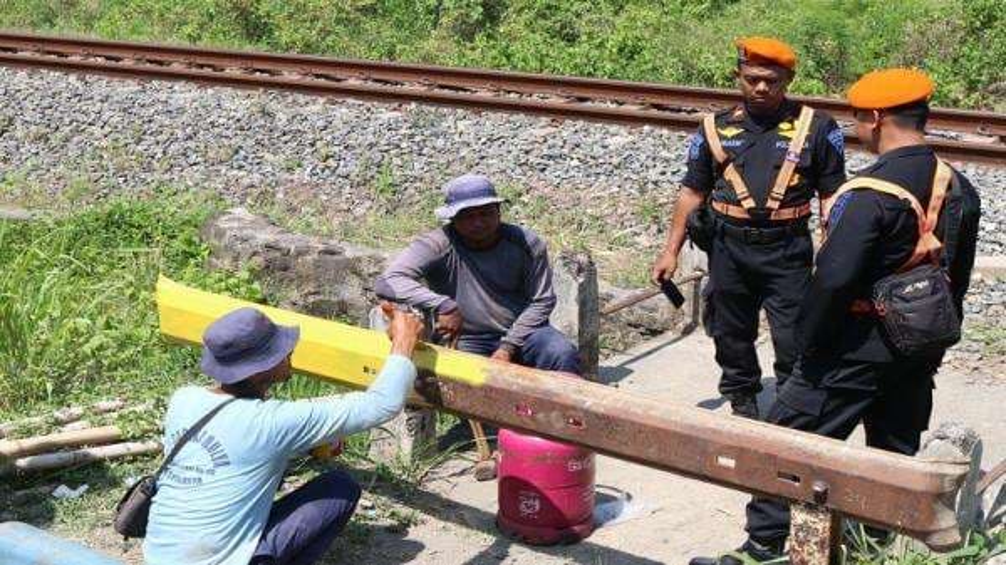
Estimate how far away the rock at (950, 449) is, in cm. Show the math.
Edge pixels: (927, 432), (978, 524)
Real span ≈ 33.8 cm
Span in pixels = √((978 − 927)² + (524 − 432)²) = 105 px
Focal length ≈ 1340 px
Distance from the camera = focal length × real span / span in pixels = 1340 × 33.8 / 105 = 431.4 cm
